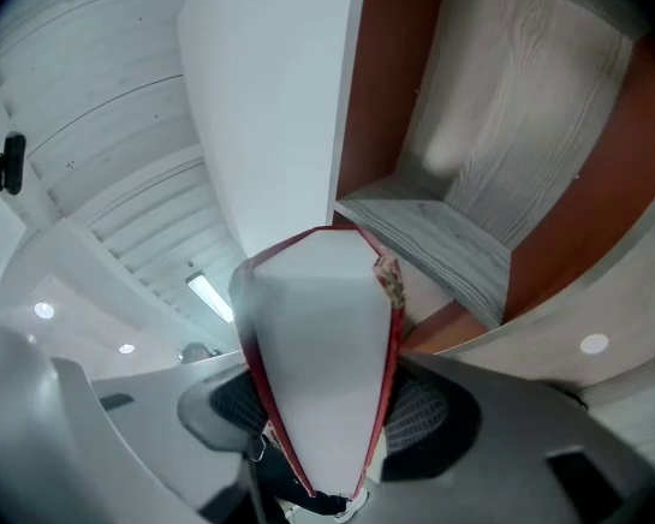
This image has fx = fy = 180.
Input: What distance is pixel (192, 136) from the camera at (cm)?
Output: 107.9 cm
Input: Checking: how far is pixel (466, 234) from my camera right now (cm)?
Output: 18.7 cm
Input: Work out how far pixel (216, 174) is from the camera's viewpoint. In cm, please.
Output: 112.4 cm
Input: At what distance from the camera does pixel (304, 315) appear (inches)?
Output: 2.3 in
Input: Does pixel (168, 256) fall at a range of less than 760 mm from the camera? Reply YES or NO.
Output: NO
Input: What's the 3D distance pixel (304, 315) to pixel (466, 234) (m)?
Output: 0.224 m
